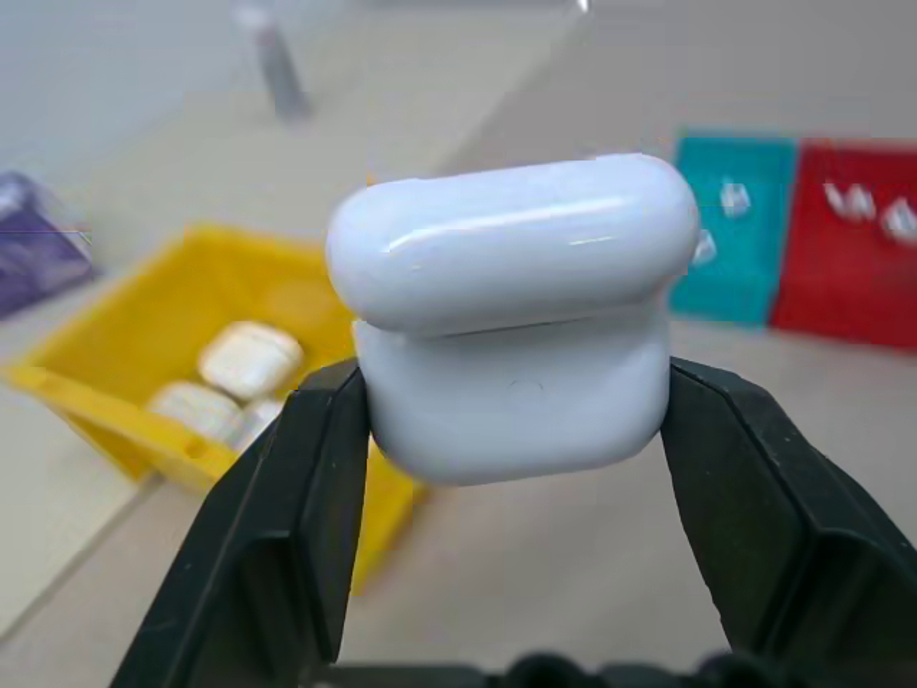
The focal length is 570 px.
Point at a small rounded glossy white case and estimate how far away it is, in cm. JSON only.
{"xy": [507, 290], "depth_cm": 7.5}
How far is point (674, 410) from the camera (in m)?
0.094
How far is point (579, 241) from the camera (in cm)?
7.3
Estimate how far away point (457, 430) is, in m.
0.090
